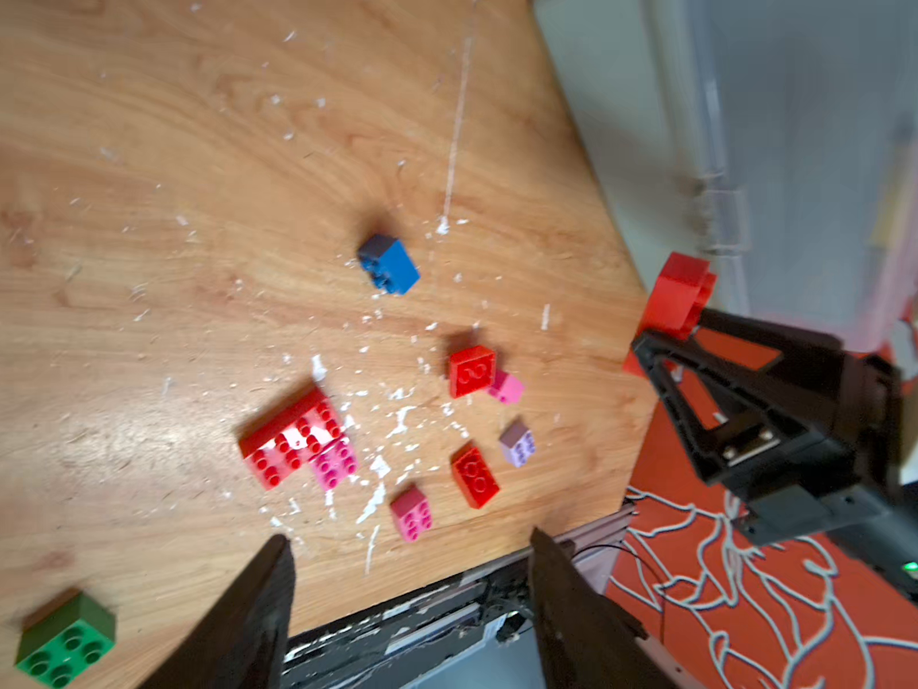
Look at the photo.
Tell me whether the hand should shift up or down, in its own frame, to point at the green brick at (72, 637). You'd move down.
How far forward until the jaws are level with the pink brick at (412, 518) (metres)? Around 0.174 m to go.
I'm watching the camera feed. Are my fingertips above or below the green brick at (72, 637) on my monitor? In the frame, the fingertips are above the green brick at (72, 637).
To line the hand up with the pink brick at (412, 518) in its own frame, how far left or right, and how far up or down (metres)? It's 0.006 m right and 0.203 m down in the gripper's frame.
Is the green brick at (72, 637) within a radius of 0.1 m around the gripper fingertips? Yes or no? No
